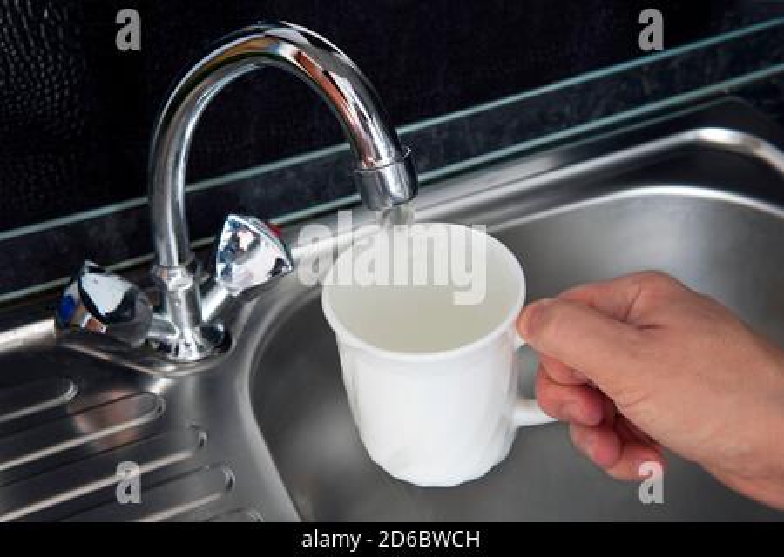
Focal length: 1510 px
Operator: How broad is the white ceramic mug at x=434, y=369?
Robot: approx. 3.3 inches
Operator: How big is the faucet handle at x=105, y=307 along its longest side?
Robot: approx. 1.7 inches
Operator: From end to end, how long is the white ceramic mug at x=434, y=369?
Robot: approx. 4.7 inches
